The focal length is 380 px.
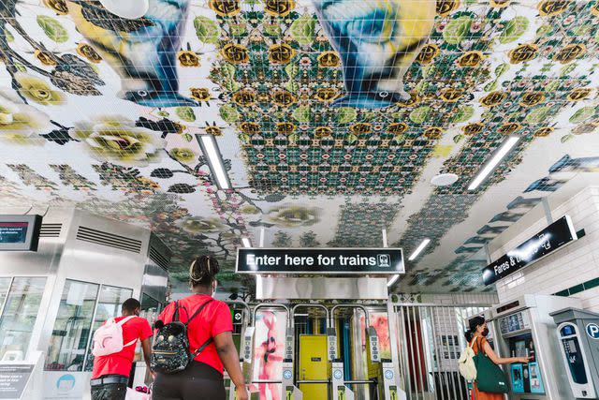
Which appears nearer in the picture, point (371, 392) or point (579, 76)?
point (579, 76)

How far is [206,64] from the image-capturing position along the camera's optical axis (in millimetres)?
3100

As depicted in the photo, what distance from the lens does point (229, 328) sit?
1.94m

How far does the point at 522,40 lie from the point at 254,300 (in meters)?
11.2

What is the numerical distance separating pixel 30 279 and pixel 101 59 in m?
4.12

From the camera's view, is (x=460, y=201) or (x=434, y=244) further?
(x=434, y=244)

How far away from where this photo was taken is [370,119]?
12.3 ft

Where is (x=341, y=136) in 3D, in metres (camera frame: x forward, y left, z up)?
(4.02, -0.44, 0.67)

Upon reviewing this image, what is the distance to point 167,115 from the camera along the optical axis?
3736 mm

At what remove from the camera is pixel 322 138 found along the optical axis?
4051mm

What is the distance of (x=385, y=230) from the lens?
6.52 metres

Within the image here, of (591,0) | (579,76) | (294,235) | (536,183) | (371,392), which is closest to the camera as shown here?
(591,0)

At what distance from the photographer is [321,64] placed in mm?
3090

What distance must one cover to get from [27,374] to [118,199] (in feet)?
8.09

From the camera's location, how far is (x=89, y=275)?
5844 mm

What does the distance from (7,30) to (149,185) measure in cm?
255

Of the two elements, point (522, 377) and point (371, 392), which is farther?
point (371, 392)

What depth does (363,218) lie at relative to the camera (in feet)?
20.1

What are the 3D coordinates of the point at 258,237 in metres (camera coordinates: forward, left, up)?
(7.11, 0.76, -0.70)

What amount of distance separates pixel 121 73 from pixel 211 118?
887 millimetres

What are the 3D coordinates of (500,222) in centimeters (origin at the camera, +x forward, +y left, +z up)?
(617, -325, -36)

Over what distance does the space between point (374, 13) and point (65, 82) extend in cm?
268

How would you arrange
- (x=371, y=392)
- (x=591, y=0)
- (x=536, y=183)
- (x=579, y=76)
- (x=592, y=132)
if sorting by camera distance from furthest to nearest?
(x=371, y=392) > (x=536, y=183) > (x=592, y=132) > (x=579, y=76) > (x=591, y=0)
